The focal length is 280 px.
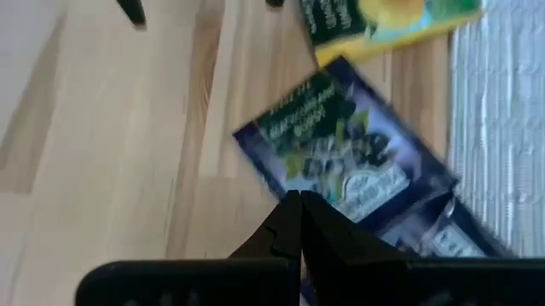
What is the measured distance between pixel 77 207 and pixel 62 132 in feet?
0.146

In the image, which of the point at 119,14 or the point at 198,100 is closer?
the point at 198,100

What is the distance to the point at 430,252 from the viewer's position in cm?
10.6

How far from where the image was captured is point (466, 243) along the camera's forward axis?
10.5cm

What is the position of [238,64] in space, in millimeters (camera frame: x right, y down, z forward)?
(-20, -46, 142)

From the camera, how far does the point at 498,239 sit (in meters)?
0.106

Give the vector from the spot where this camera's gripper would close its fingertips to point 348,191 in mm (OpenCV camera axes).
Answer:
(19, -2, 5)

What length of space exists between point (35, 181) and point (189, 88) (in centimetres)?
9.9

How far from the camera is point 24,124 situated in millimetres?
157

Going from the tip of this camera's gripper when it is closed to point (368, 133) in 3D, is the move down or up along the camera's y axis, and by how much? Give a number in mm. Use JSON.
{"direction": "up", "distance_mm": 27}

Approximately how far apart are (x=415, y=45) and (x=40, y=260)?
214 mm

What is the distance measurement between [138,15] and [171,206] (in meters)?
0.083

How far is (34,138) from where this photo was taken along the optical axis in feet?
0.505

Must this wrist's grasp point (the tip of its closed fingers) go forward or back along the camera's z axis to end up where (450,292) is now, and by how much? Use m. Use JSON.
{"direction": "back", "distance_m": 0.074}

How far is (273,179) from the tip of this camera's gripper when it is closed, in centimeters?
2.0

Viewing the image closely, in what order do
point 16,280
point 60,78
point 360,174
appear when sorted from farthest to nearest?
1. point 60,78
2. point 16,280
3. point 360,174

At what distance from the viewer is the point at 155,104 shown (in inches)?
5.72

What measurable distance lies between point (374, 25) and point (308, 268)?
11.3 centimetres

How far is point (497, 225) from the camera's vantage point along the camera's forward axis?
0.109m

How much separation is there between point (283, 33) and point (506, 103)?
0.350 feet

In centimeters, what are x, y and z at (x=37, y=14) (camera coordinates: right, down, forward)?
(-15.2, -8.7, 17.2)

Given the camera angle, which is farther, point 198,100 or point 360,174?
point 198,100

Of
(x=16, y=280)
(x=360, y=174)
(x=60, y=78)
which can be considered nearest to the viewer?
(x=360, y=174)

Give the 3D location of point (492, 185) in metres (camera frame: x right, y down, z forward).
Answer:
(0.089, 0.014, 0.112)

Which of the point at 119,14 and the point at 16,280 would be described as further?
the point at 119,14

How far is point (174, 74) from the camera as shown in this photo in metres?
0.147

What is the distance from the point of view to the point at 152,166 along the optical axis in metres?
0.138
